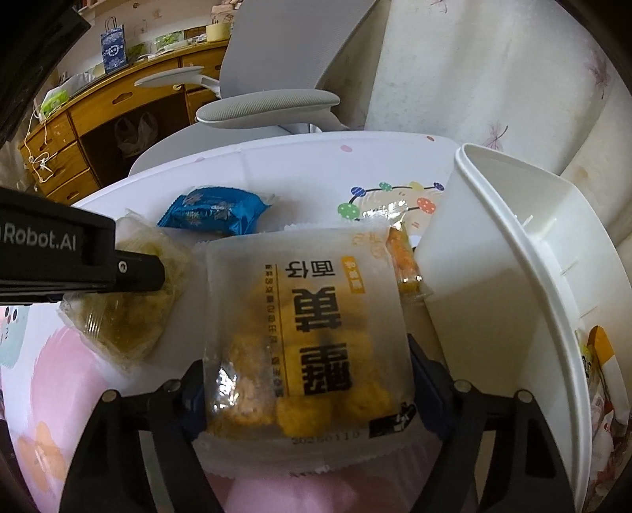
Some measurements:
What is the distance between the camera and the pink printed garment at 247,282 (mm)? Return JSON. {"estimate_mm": null}
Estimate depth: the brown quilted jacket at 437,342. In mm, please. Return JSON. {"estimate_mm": null}
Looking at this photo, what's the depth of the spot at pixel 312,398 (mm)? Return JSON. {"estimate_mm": 73}
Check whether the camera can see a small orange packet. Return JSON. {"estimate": true}
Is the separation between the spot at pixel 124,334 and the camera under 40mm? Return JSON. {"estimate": false}
